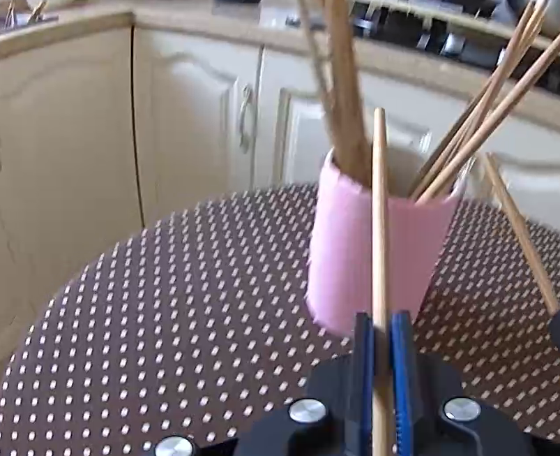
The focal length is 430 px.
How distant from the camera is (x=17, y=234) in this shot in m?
0.870

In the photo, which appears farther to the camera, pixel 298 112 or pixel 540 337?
pixel 298 112

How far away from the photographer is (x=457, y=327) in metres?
0.287

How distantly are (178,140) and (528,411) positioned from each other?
3.143 ft

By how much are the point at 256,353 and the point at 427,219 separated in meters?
0.134

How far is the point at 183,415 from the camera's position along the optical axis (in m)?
0.223

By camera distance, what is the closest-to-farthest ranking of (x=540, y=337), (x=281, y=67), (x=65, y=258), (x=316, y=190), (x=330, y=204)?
(x=330, y=204)
(x=540, y=337)
(x=316, y=190)
(x=281, y=67)
(x=65, y=258)

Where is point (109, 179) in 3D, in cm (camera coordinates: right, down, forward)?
(-46.4, -12.3, 108.5)

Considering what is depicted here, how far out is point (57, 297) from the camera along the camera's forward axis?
0.944ft

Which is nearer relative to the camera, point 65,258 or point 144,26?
point 144,26

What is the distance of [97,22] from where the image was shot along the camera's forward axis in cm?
84.5

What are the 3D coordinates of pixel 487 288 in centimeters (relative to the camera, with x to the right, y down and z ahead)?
(17.0, 5.1, 32.2)

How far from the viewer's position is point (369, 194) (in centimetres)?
21.8

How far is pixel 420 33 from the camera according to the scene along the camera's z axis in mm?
809

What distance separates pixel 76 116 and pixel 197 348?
850 mm

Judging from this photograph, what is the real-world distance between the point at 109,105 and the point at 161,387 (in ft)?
3.004

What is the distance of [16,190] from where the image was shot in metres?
0.835

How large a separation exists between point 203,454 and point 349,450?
0.029m

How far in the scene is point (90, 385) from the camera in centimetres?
23.3

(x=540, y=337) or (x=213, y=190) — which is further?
(x=213, y=190)

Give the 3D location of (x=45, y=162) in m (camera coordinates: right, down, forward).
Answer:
(-0.554, -0.142, 0.884)

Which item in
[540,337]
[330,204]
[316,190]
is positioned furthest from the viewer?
[316,190]

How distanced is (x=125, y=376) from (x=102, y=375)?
0.051 ft
